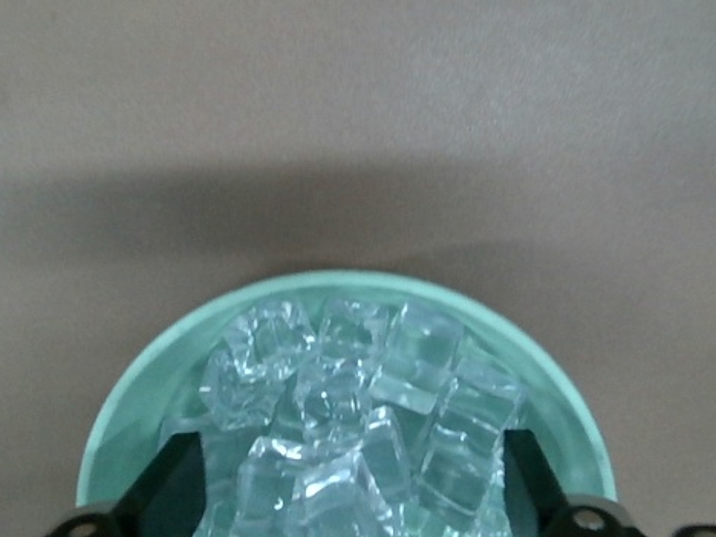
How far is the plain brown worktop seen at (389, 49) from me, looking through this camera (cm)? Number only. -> 17.8
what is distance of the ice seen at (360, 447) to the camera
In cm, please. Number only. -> 17.8
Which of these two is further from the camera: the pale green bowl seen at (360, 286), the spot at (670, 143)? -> spot at (670, 143)
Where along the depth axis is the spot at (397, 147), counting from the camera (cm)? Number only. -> 18.3
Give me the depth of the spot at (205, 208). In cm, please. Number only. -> 19.1
